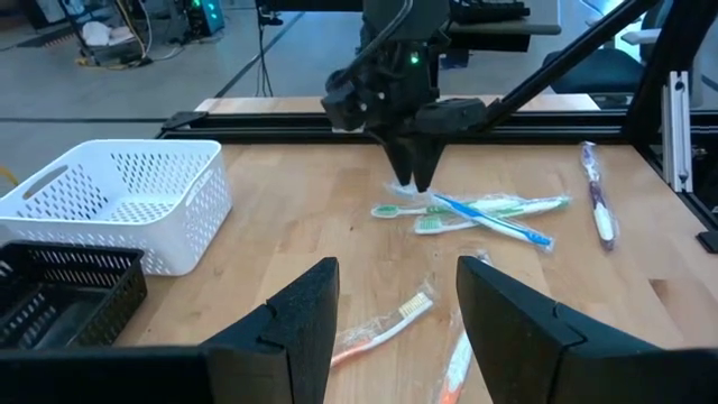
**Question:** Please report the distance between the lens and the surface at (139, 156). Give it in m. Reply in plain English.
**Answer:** The depth of the surface at (139, 156) is 0.46 m.

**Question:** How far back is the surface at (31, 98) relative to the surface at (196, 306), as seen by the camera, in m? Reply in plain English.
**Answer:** The range offset of the surface at (31, 98) beyond the surface at (196, 306) is 2.83 m.

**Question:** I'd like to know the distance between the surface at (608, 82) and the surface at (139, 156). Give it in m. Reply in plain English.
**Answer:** A straight line from the surface at (608, 82) to the surface at (139, 156) would be 1.93 m long.

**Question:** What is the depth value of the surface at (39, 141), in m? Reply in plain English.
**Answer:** Relative to the camera, the surface at (39, 141) sits at a depth of 2.54 m.

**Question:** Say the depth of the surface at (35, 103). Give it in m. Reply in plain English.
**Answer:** The camera sees the surface at (35, 103) at a depth of 3.06 m.

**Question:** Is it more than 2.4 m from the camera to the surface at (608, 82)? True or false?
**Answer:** false

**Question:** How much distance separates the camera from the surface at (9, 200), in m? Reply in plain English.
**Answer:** The estimated depth of the surface at (9, 200) from the camera is 0.36 m.

